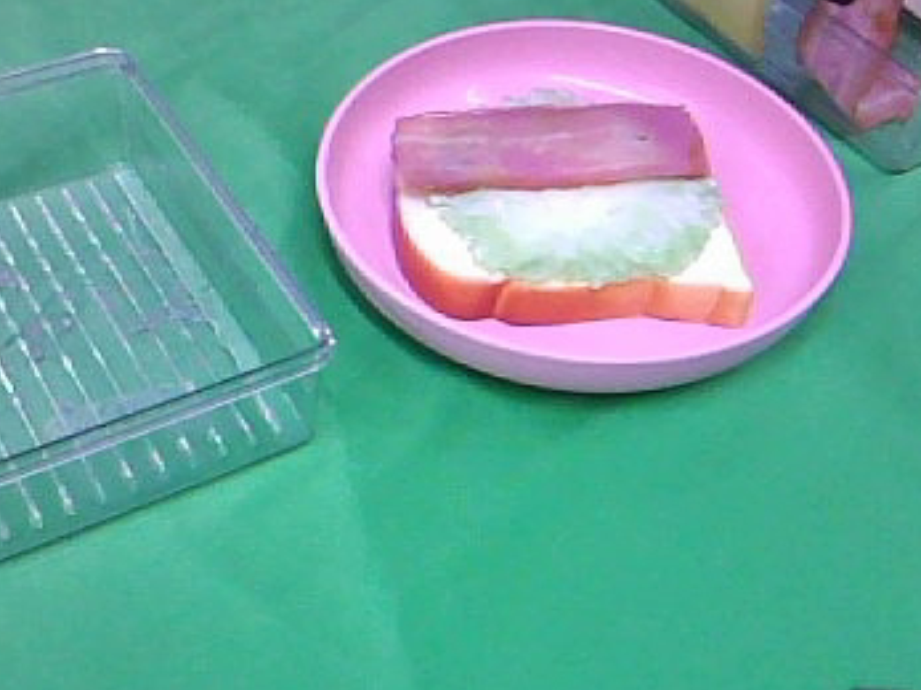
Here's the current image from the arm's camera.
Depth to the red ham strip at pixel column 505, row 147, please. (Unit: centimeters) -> 53.0cm.
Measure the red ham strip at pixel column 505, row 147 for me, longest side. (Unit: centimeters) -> 12.6cm.
